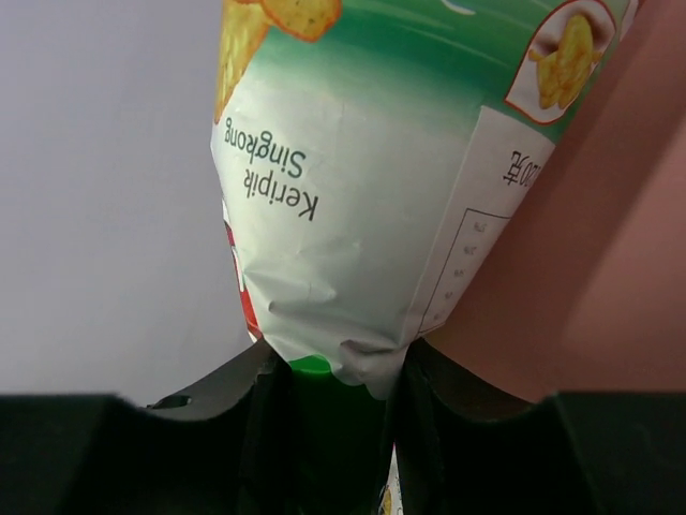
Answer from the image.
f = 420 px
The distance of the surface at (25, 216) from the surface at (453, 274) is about 27.8 inches.
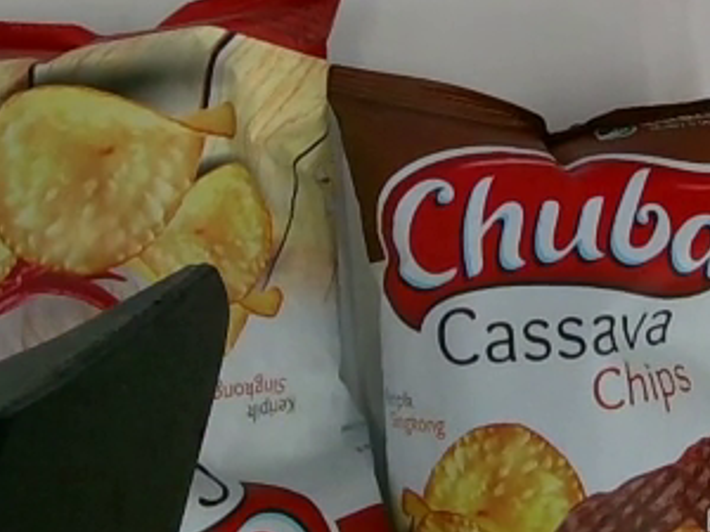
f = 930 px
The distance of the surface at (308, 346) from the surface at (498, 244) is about 3.0 inches.
